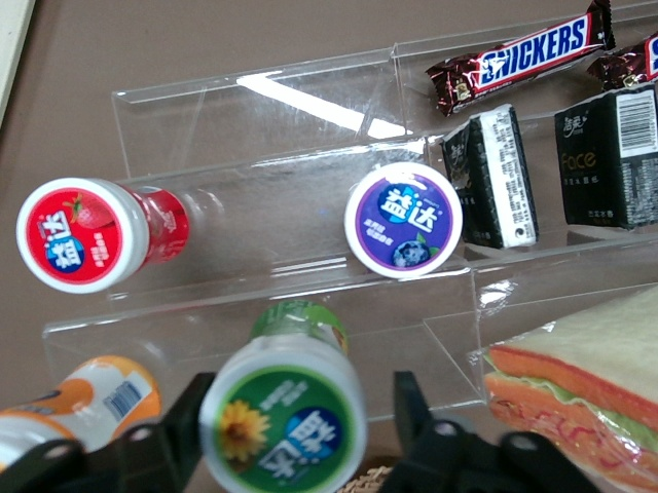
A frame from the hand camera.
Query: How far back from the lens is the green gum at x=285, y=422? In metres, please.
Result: 0.125m.
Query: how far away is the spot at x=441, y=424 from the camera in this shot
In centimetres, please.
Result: 10.2cm.
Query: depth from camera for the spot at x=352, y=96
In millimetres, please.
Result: 341mm.
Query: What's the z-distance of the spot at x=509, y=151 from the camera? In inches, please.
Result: 8.2in.
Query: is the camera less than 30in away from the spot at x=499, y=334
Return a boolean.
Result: True
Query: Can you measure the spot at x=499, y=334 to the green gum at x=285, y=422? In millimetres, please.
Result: 282mm.
